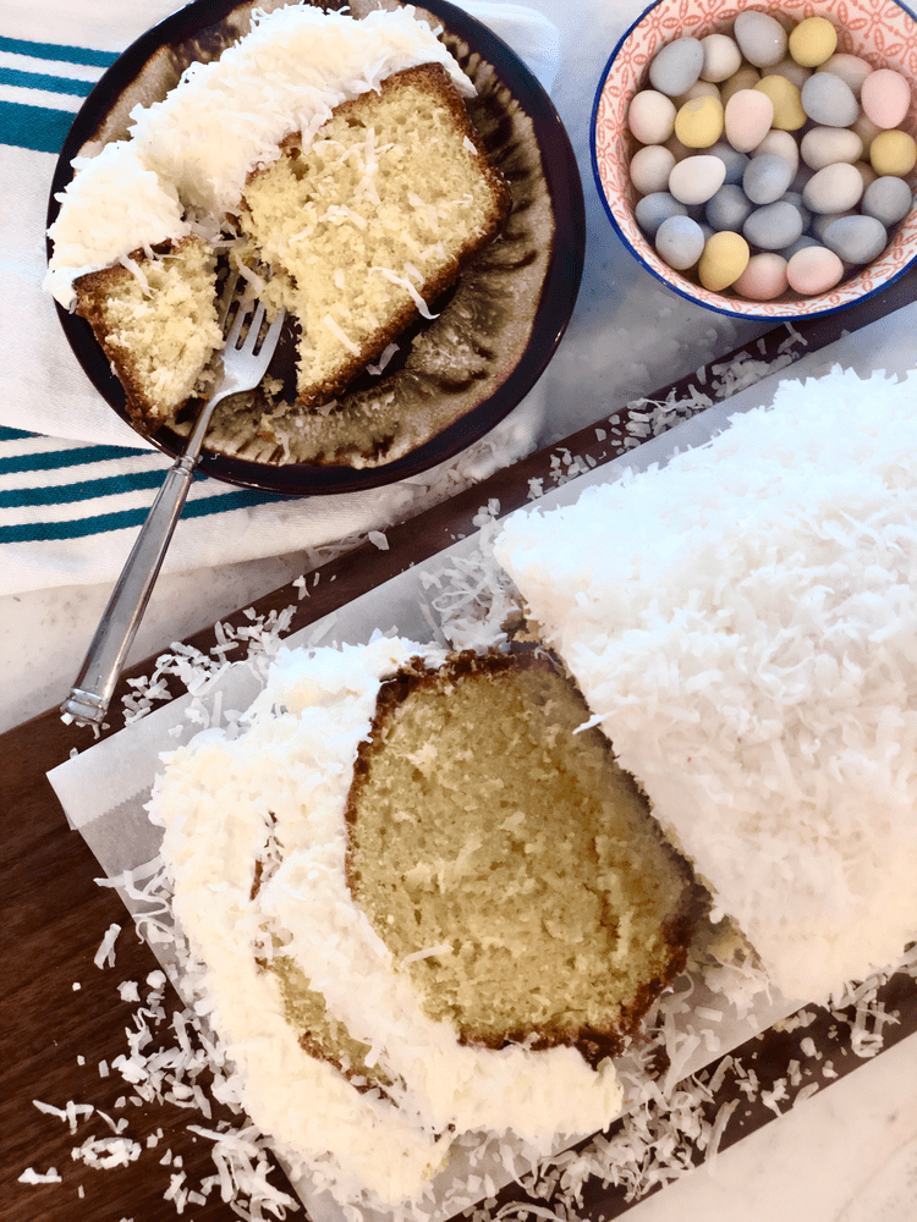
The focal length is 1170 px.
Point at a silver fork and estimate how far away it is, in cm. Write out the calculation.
Position in the image: (168, 513)
Opposite edges: (80, 722), (259, 304)
Size in pixels = sqrt((259 - 80)**2 + (722 - 304)**2) = 455 px
True size ~ 15.0 cm
Distance from the camera = focal length * true size / size in pixels = 1170 * 15.0 / 455 = 38.6 cm
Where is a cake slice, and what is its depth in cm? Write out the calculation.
Position in the image: (512, 857)
Opposite edges: (417, 666), (615, 1051)
Size in pixels = sqrt((615 - 417)**2 + (1051 - 666)**2) = 433 px
True size ~ 13.2 cm
Distance from the camera = focal length * true size / size in pixels = 1170 * 13.2 / 433 = 35.7 cm
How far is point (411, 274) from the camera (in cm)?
37.0
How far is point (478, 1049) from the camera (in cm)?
35.3
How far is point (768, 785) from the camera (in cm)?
31.9
